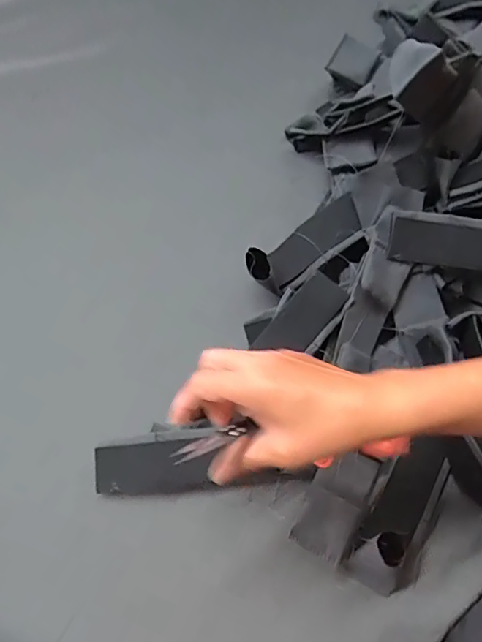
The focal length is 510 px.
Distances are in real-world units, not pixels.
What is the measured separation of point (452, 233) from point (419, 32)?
0.684ft

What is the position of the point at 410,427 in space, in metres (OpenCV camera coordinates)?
(0.096, 0.060, 0.277)

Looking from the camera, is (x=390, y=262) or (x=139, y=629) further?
(x=390, y=262)

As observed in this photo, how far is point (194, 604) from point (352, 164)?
43.7 cm

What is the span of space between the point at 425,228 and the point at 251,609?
1.158 ft

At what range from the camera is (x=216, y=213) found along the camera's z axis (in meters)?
0.576

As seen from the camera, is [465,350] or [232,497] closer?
[232,497]

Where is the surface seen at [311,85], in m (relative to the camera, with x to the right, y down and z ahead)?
(0.092, -0.296, 0.665)

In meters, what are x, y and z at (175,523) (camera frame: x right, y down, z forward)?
(-0.052, 0.166, 0.415)

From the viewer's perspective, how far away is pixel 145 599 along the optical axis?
1.270 ft

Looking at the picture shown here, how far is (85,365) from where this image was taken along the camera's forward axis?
20.57 inches

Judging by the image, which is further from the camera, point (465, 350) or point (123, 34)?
point (123, 34)

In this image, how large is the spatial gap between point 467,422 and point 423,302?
0.670 feet

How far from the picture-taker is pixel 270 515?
41.7cm

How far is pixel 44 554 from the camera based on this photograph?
421 mm

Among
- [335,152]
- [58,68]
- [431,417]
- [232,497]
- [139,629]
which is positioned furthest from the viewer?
[58,68]

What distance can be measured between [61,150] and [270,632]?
531 millimetres

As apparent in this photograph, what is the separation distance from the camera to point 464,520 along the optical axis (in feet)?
1.345

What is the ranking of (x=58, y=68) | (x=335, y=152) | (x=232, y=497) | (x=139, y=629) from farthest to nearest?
(x=58, y=68) → (x=335, y=152) → (x=232, y=497) → (x=139, y=629)

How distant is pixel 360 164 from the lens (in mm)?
531

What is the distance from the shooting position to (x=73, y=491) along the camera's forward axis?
0.449 metres

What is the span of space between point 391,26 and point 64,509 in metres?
0.681

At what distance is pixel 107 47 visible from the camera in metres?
0.631
